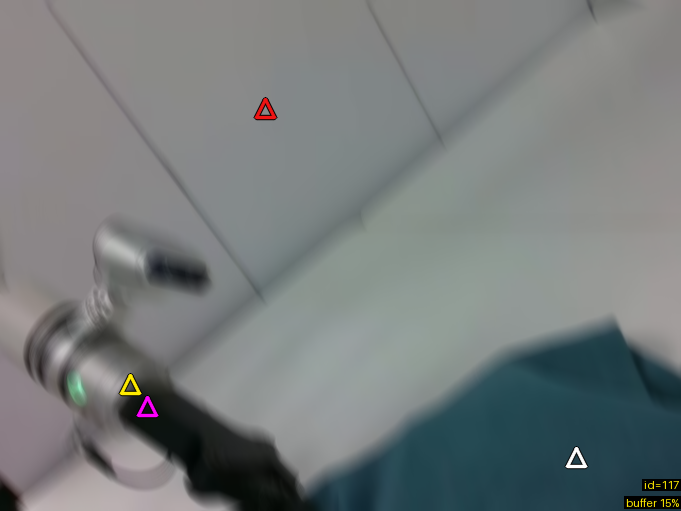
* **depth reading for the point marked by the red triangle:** 92.6 centimeters
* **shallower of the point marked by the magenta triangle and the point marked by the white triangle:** the point marked by the white triangle
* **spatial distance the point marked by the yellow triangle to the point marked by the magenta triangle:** 2.0 centimeters
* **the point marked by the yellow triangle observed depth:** 46.5 centimeters
